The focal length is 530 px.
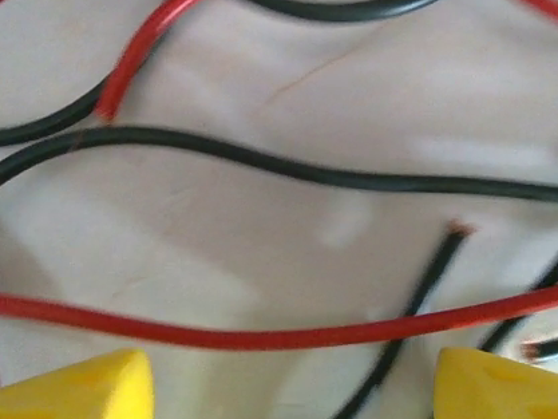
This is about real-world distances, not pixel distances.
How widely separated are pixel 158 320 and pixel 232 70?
0.048m

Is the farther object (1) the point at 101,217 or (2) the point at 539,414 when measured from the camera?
(1) the point at 101,217

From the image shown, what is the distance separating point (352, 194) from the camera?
94 millimetres

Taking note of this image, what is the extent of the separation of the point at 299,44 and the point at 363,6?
0.50 inches

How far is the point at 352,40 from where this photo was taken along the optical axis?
3.52 inches

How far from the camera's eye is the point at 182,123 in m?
0.092

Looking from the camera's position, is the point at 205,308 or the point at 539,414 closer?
the point at 539,414

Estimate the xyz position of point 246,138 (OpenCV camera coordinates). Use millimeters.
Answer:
(-6, -13, 93)

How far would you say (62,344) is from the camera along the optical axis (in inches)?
3.94

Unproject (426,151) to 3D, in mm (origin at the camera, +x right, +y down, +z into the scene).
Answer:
(26, -10, 92)

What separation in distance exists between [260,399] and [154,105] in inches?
2.28

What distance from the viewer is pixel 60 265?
0.320 ft

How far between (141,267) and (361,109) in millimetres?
49

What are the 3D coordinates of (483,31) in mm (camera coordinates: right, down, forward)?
(35, -31, 88)

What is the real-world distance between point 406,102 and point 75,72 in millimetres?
58

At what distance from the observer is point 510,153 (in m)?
0.092

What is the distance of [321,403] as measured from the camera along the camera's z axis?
0.331 feet

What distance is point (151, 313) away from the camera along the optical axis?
9.9 centimetres

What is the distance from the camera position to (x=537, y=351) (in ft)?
0.316
